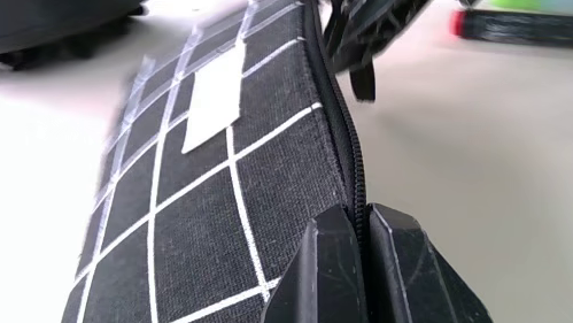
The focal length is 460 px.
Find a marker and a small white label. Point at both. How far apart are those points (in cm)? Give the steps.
Marker: pixel (518, 28), depth ≈ 26.7 cm
Small white label: pixel (217, 87), depth ≈ 18.5 cm
Gap in the image plane ≈ 17.0 cm
Depth gap = 26.7 - 18.5 = 8.2 cm
Distance = √(gap in the image plane² + depth gap²) = √(17.0² + 8.2²) = 18.9 cm
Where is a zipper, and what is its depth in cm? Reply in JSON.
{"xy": [341, 125], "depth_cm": 12.7}
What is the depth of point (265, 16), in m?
0.200
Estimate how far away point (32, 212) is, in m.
0.229
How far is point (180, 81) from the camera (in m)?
0.216
